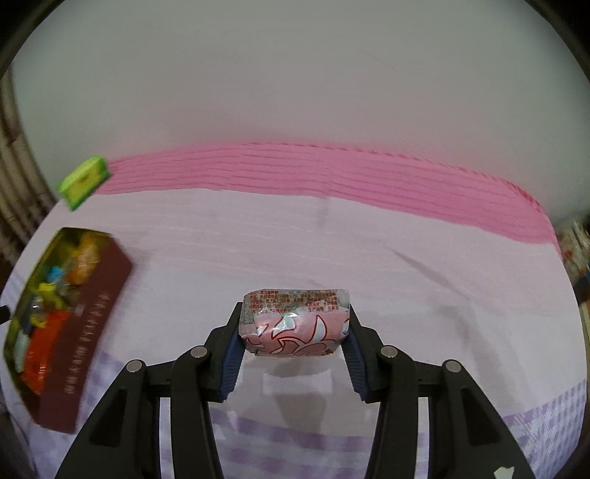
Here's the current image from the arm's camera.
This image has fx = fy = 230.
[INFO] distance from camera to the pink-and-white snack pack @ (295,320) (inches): 4
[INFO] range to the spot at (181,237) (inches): 9
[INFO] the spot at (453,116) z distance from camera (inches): 10
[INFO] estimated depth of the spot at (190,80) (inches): 12
